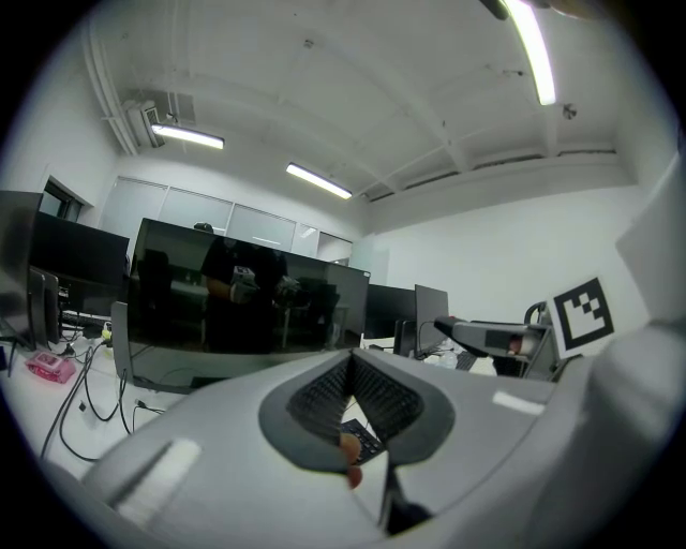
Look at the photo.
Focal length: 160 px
1. So how far is the point at (261, 139) from the point at (312, 232)?
[A] 2.05 metres
[B] 2.95 metres
[C] 4.24 metres
[D] 1.43 metres
[A] 2.05 metres
2. So how far is the point at (438, 196) from the point at (293, 301)?
[A] 5.94 metres
[B] 11.15 metres
[C] 3.16 metres
[D] 1.68 metres
[C] 3.16 metres
3. So how far is the point at (211, 190) from the point at (382, 275)?
[A] 3.41 metres
[B] 1.73 metres
[A] 3.41 metres
4. i need the depth for the point at (382, 275)
[A] 1.14 metres
[B] 2.24 metres
[C] 3.15 metres
[D] 1.60 metres
[C] 3.15 metres
5. Which has the larger depth value, the point at (438, 196) or the point at (293, 301)?
[A] the point at (293, 301)
[B] the point at (438, 196)
[B] the point at (438, 196)
